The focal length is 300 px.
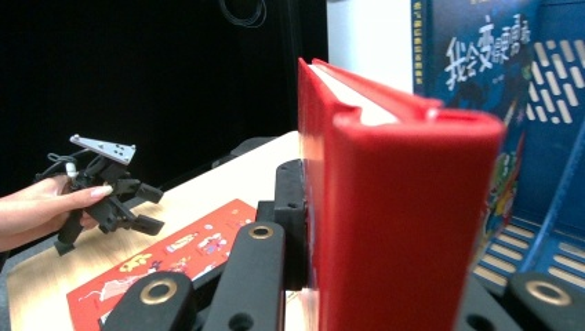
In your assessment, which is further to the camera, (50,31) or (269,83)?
(269,83)

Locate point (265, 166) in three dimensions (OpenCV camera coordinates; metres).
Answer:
(-0.053, 0.002, 0.613)

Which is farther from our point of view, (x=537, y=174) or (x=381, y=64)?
(x=381, y=64)

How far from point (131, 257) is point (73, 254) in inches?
4.78

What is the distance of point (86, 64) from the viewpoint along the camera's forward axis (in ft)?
3.75

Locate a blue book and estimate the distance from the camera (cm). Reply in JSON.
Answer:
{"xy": [476, 55], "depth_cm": 22.6}

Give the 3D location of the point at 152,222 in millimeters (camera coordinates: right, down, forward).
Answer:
(-197, 82, 424)

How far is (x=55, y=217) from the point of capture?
40.8cm

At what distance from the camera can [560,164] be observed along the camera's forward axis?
338mm

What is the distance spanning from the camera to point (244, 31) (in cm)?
157.8

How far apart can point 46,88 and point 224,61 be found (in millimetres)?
776

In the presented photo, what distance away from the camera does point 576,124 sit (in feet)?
1.04

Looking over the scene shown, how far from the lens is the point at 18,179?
1.10 meters

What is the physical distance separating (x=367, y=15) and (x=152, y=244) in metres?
1.57

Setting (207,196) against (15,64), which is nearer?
(207,196)

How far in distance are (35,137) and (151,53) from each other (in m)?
0.55

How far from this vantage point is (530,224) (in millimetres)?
380

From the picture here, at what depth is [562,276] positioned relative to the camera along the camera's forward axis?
1.018ft
